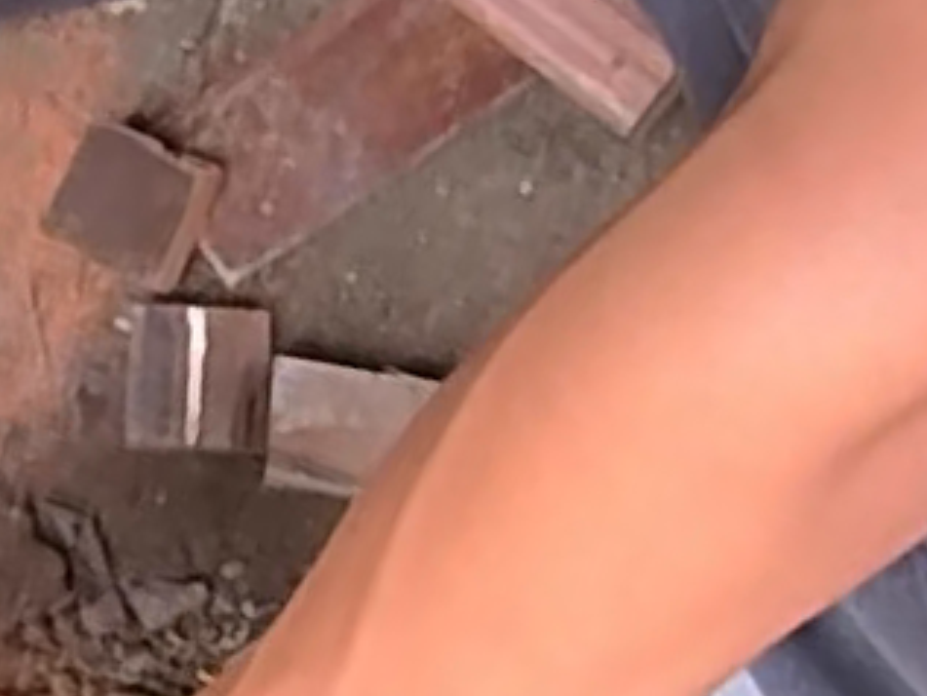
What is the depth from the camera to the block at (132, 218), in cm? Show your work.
Edges: (62, 176), (200, 239)
Actual size across the view ≈ 6.6 cm
Apparent size = √((200 − 62)² + (239 − 176)²) = 152 px
Focal length ≈ 1660 px
Distance from the camera = focal length × actual size ÷ apparent size = 1660 × 6.6 ÷ 152 = 72.1 cm
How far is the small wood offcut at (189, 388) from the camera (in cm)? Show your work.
Edges: (198, 303), (198, 452)
Actual size across the view ≈ 6.5 cm
Apparent size = 452 − 303 = 149 px
Distance from the camera = focal length × actual size ÷ apparent size = 1660 × 6.5 ÷ 149 = 72.4 cm
